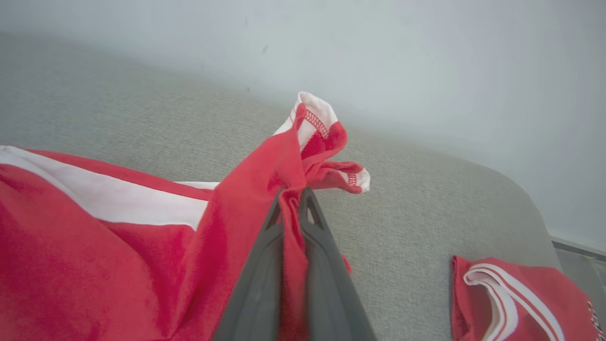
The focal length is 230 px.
Quick one: depth of the spot at pixel (450, 52)?
=> That's 341 millimeters.
From the camera's point of view, how much farther is the spot at pixel (237, 52) than the spot at pixel (157, 215)?
=> Close to 203 millimeters.
Compute the depth difference, the spot at pixel (526, 23) minus the spot at pixel (65, 112).
=> By about 40 millimeters.
From this vantage point, how far off is the spot at pixel (550, 295)?
=> I'd say 179 millimeters.
